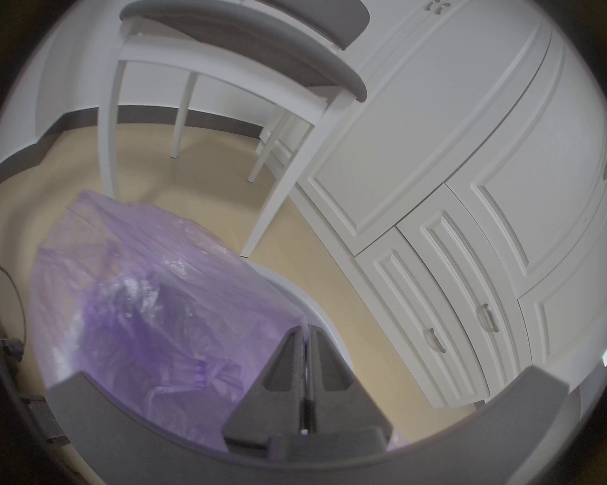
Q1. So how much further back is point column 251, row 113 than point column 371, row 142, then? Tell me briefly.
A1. Point column 251, row 113 sits 37 centimetres further back.

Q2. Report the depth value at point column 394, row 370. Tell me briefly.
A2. Depth: 44 centimetres.

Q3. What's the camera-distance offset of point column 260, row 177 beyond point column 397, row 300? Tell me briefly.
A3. Around 23 centimetres deeper.

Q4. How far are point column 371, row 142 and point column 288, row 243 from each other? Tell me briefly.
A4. Somewhere around 42 centimetres.

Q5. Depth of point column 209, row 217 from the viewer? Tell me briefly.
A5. Close to 43 centimetres.

